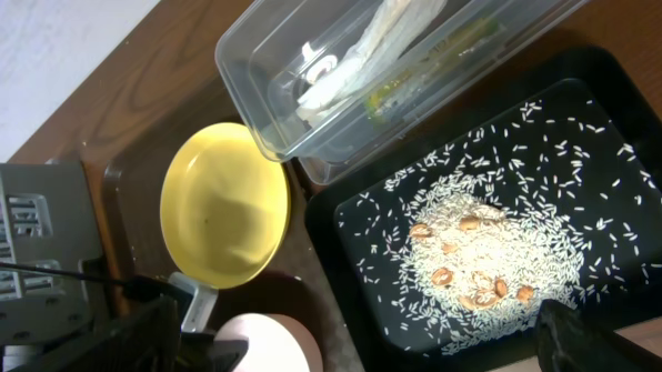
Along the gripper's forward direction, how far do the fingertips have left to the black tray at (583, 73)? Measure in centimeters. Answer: 21.8 centimeters
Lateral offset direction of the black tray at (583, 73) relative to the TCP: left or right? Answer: right
